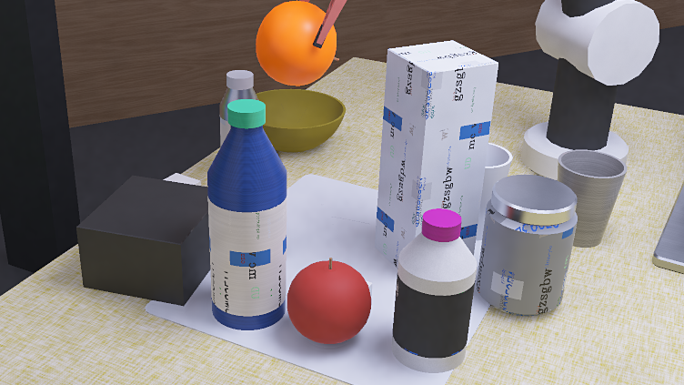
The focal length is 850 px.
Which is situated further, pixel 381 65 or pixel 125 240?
pixel 381 65

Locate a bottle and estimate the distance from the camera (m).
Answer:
(434,296), 0.652 m

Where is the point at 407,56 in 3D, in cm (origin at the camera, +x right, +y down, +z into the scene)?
(5.8, -11.9, 74.3)

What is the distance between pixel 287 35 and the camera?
31.76 inches

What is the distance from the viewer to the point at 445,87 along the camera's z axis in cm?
72.2

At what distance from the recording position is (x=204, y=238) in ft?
2.548

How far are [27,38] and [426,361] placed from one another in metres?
1.580

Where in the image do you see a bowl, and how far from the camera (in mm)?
(300, 115), 1118 mm

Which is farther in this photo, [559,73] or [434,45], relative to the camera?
[559,73]

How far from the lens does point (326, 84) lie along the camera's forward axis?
1282 millimetres

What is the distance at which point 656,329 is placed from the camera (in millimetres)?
754

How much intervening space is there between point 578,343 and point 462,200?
16.2 cm

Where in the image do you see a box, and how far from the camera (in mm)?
(147,241), 730 mm

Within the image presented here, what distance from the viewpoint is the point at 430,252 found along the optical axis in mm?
650

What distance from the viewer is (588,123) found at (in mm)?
992

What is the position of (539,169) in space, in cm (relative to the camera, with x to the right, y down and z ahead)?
(23.6, -2.7, 101.7)

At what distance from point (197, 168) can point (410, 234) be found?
1.075 feet

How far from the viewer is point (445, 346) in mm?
674

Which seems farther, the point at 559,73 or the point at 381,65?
the point at 381,65

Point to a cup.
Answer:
(591, 190)

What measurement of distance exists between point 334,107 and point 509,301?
1.409 ft
